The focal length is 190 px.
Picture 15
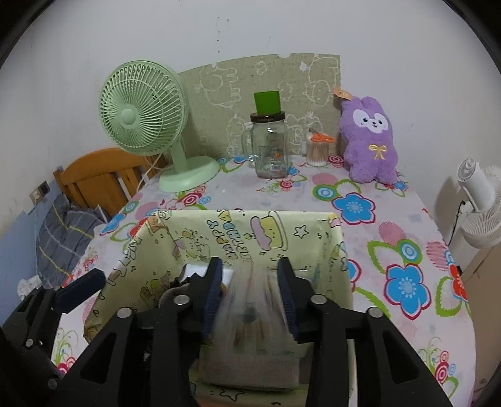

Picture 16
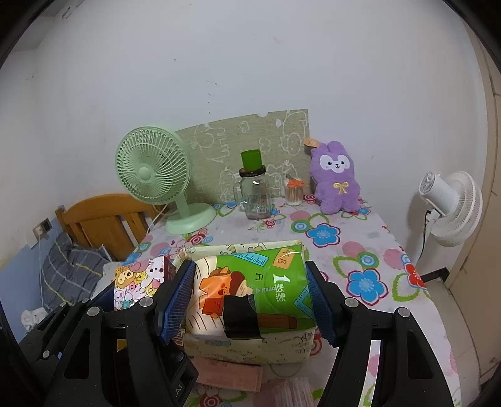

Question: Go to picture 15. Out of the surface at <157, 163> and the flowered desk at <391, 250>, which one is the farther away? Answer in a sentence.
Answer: Comparing how far the surface at <157, 163> and the flowered desk at <391, 250> are from the camera, the farther is the surface at <157, 163>.

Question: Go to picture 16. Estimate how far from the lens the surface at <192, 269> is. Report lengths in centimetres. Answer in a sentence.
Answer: The scene depth at the surface at <192, 269> is 11.0 centimeters.

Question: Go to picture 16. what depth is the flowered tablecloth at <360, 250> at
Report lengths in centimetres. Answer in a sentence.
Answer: From where the picture was taken, the flowered tablecloth at <360, 250> is about 35.6 centimeters away.

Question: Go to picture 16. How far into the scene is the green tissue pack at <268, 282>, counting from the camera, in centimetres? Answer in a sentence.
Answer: The green tissue pack at <268, 282> lies at roughly 9.9 centimeters from the camera.

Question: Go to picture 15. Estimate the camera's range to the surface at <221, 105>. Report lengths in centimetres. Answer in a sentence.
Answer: The distance between the lens and the surface at <221, 105> is 46.2 centimeters.

